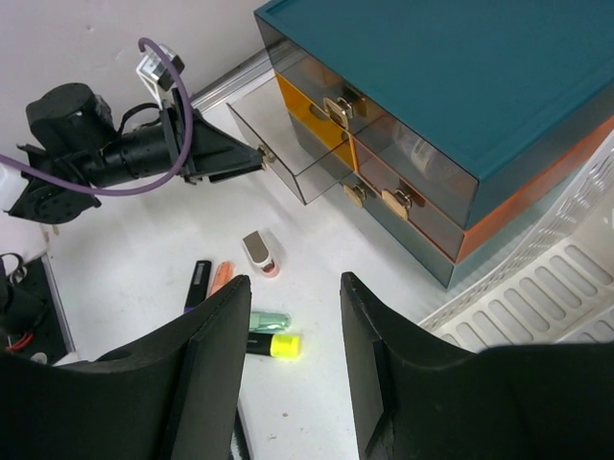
[request] A tray lid slides in from the camera's right side. Which is hidden first: the brass drawer knob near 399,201 or the yellow cap near 284,344?
[1] the brass drawer knob
[2] the yellow cap
[reply] 1
[request] If the yellow cap near 284,344 were moved halfway toward the brass drawer knob, would it then be left of the brass drawer knob in the camera's view?
[1] no
[2] yes
[reply] 2
